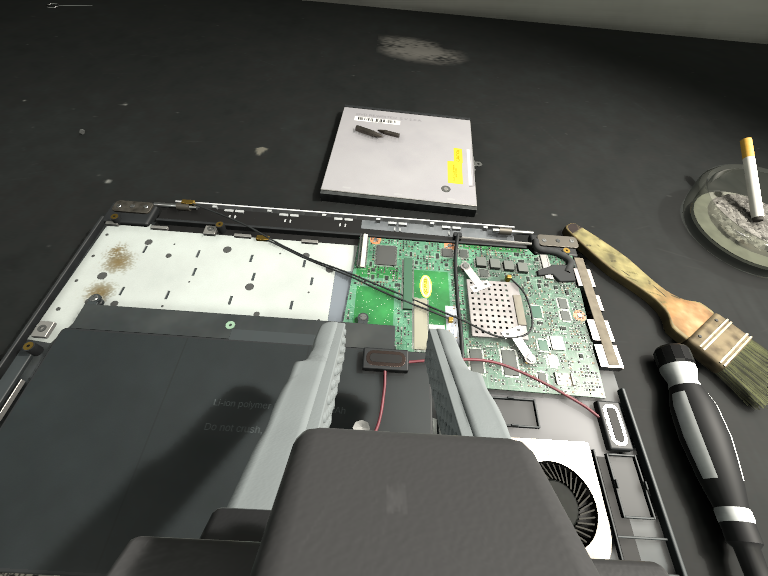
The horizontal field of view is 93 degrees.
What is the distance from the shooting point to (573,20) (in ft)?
1.849

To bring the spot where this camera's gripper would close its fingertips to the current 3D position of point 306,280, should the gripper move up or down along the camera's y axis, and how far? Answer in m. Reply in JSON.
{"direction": "up", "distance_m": 0.030}

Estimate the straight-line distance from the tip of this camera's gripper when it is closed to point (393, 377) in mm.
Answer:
45

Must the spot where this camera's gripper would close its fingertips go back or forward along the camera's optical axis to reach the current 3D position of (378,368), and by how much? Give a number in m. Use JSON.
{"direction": "forward", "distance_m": 0.034}

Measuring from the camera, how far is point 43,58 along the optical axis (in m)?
0.407

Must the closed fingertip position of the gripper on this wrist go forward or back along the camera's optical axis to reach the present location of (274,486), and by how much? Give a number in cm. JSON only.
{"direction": "back", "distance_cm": 9.1}

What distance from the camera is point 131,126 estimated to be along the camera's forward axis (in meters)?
0.346

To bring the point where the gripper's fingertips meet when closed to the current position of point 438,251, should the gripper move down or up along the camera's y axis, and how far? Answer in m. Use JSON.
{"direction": "up", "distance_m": 0.051}

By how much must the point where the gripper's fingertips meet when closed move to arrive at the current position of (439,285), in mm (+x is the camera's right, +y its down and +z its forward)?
(36, -26, 79)

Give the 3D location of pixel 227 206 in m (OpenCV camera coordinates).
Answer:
(-0.119, -0.062, 0.278)

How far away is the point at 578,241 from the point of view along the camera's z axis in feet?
0.932

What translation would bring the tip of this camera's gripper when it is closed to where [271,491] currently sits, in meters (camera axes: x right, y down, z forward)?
(-0.024, 0.017, -0.092)

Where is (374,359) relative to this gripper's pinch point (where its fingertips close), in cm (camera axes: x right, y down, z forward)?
(-0.6, 1.5, 3.6)

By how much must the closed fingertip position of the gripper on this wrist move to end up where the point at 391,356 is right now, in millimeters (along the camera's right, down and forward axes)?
(3, 14, 38)

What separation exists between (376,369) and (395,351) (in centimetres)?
1.5

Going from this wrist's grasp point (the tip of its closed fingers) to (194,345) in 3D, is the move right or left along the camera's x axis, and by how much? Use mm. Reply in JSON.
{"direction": "left", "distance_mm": 108}

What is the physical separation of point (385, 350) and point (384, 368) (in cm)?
1.1

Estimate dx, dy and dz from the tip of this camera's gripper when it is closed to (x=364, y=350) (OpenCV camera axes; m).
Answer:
(-0.012, 0.011, 0.040)

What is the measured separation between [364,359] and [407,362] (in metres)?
0.024

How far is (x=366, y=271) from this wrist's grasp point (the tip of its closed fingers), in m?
0.091
